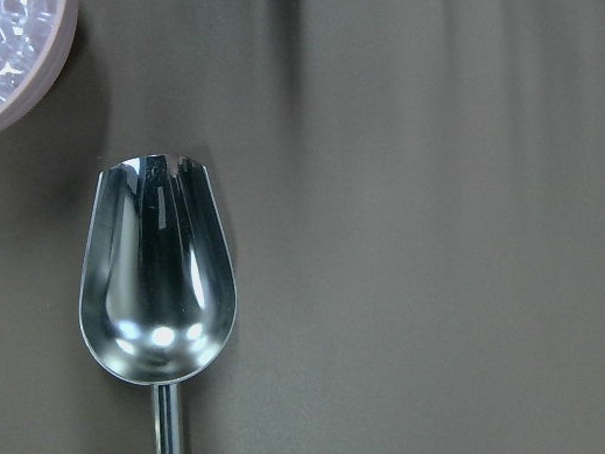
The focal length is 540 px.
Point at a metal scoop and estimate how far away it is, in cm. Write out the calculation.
Location: (156, 287)
Opposite edges: (81, 318), (233, 318)
Size in pixels = 233 − 81 = 152 px
True size ≈ 9.6 cm
Distance from the camera = focal length × true size / size in pixels = 540 × 9.6 / 152 = 34.1 cm
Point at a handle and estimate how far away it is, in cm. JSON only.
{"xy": [167, 405], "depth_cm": 33.2}
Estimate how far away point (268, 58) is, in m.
0.383
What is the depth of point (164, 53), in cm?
38.1
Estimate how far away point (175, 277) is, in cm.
35.4
